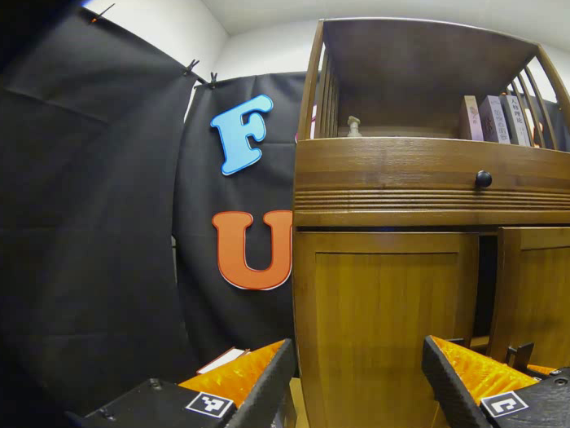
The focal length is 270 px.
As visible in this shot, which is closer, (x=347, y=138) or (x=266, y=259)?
(x=347, y=138)

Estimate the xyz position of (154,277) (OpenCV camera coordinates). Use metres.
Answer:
(-0.426, 0.207, 0.725)

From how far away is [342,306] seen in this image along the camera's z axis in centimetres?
32.1

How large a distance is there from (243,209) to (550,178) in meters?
0.806

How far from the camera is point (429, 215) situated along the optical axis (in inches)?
11.39

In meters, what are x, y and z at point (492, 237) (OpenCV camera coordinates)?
(0.269, 0.034, 0.261)

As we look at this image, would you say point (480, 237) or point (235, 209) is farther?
point (235, 209)

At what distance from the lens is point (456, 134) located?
623 mm

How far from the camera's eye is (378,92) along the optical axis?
27.11 inches

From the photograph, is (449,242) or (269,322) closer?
(449,242)

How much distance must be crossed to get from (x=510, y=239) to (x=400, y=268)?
6.19 inches

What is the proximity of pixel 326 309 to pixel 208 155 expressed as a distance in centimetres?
76.4

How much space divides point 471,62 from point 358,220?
62.7cm

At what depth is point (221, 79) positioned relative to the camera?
3.362ft

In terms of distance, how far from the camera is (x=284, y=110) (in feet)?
2.922

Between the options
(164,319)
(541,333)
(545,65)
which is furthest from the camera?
(164,319)

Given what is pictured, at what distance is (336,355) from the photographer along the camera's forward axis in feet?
1.049

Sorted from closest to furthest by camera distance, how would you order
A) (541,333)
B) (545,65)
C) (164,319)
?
(541,333)
(545,65)
(164,319)

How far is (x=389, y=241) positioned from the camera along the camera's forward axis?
305mm

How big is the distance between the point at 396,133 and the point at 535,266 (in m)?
0.561

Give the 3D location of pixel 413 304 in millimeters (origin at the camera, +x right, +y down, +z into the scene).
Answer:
(163, 137, 293)

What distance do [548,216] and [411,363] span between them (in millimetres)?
328

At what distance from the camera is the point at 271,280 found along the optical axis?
791 mm
